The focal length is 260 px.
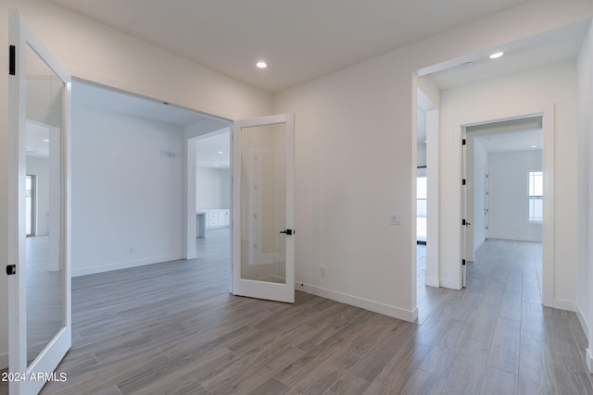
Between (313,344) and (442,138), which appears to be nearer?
(313,344)

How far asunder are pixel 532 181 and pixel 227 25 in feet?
34.5

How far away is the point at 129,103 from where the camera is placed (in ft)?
15.4

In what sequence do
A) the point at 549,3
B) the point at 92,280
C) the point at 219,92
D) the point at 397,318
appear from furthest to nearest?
the point at 92,280 > the point at 219,92 > the point at 397,318 > the point at 549,3

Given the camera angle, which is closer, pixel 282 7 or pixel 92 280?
pixel 282 7

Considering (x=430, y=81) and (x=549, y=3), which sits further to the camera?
(x=430, y=81)

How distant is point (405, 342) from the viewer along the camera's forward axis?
2523mm

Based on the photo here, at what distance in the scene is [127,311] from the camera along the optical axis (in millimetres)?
3250

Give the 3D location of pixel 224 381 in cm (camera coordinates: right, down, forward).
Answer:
(-54, 139, 199)

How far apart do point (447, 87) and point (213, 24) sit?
3.46m

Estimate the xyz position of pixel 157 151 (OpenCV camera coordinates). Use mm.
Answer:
(-3029, -1013, 5781)

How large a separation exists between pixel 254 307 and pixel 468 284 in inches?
135

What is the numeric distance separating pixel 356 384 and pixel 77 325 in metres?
2.97

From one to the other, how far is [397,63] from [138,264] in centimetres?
578

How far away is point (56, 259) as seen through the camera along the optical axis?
2.28 meters

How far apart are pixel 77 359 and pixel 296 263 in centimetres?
263

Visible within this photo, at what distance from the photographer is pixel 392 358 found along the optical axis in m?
2.28

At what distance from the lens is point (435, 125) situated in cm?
418

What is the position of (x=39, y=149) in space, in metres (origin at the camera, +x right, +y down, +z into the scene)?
(-2.14, -0.40, 2.20)

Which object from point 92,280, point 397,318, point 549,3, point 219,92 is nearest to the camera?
point 549,3

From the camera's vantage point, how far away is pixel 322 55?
3.21 metres

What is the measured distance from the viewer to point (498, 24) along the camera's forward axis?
2.42 metres

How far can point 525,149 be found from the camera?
337 inches
